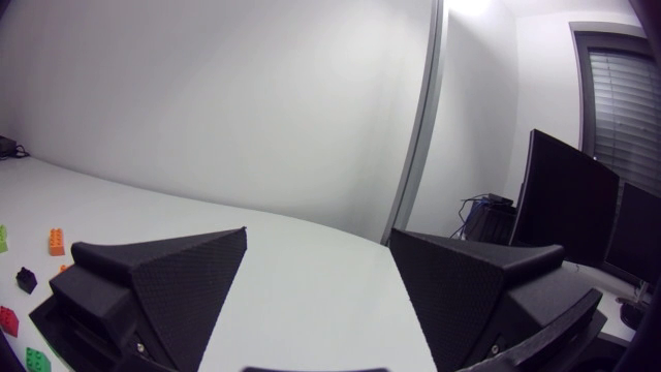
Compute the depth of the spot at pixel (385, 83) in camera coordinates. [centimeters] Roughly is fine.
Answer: ~87 cm
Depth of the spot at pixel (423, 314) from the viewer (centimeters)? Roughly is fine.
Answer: ~7 cm
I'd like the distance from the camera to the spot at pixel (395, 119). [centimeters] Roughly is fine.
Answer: ~92 cm
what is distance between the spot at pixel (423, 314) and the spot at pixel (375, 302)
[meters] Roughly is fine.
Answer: ~0.39 m
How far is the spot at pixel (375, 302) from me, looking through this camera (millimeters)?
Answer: ~399 mm
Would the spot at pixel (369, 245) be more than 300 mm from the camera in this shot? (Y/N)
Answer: Y
